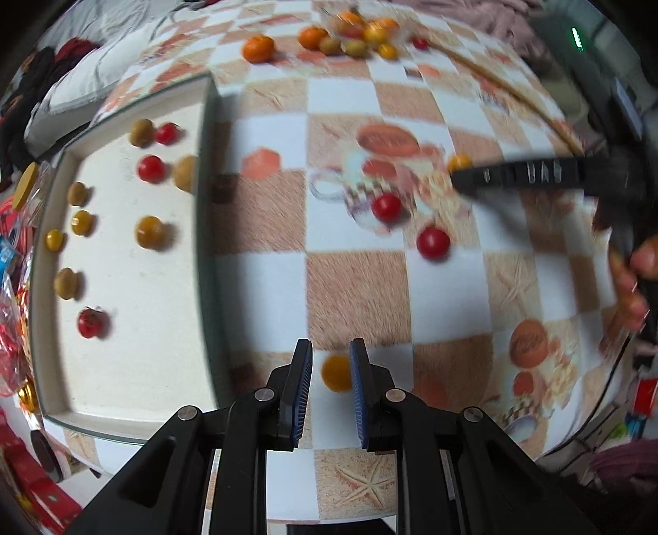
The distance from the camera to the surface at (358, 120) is 19 cm.
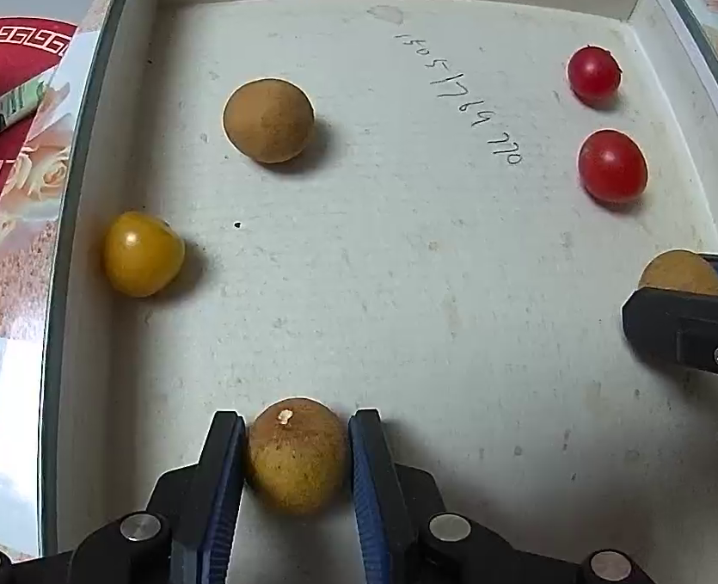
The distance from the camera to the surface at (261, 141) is 14 cm.
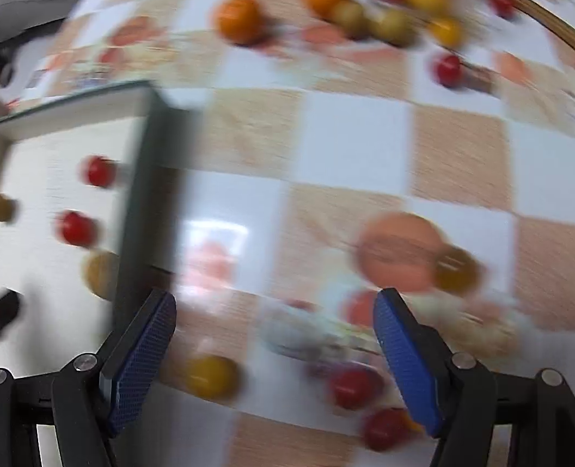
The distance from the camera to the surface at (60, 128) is 22 cm.
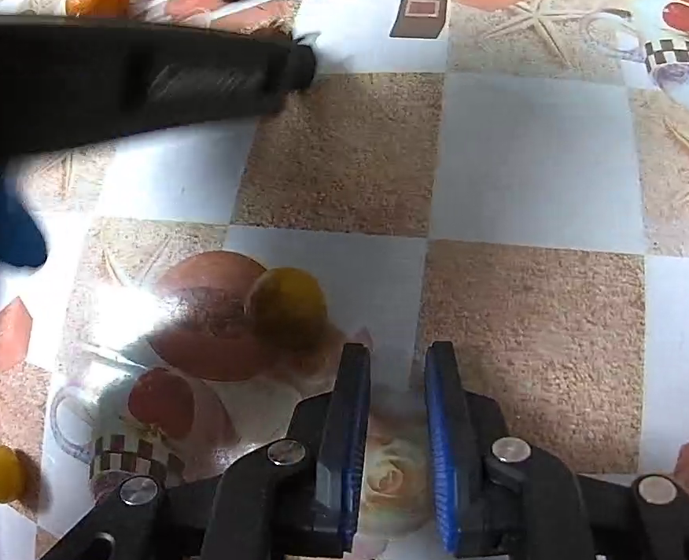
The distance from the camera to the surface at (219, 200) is 16 cm.
